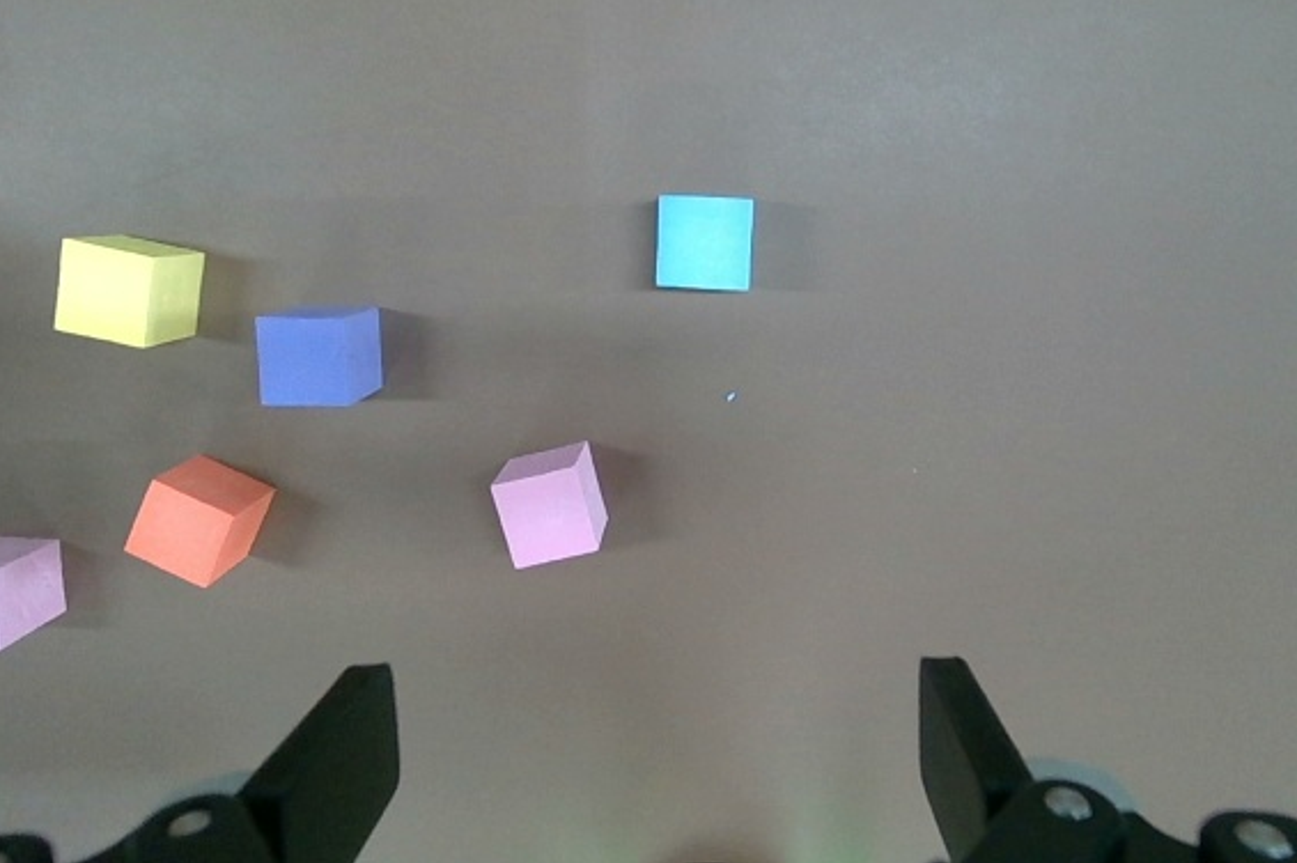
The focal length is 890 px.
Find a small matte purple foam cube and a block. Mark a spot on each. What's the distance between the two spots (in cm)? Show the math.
Small matte purple foam cube: at (545, 492), depth ≈ 59.0 cm
Block: at (127, 290), depth ≈ 56.9 cm
Gap in the image plane ≈ 29.8 cm
Depth gap = 59.0 − 56.9 = 2.1 cm
Distance = √(gap in the image plane² + depth gap²) = √(29.8² + 2.1²) = 29.9 cm
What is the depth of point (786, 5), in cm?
59.6
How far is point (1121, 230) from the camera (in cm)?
61.8
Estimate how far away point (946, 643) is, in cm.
67.8
